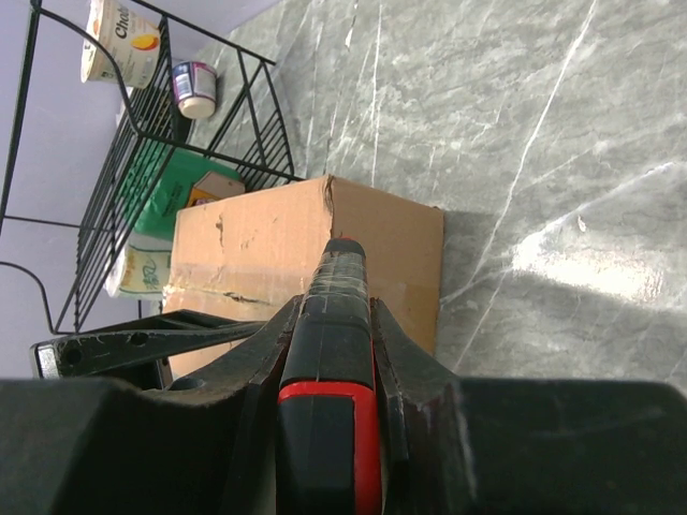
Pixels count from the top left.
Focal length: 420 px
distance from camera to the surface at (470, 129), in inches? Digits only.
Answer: 11.9
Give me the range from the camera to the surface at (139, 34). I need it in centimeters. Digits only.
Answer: 41.7
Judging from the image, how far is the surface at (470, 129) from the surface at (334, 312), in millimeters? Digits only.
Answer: 244
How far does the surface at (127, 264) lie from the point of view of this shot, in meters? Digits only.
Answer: 0.584
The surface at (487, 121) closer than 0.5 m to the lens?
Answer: yes
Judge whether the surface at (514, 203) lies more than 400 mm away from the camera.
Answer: no
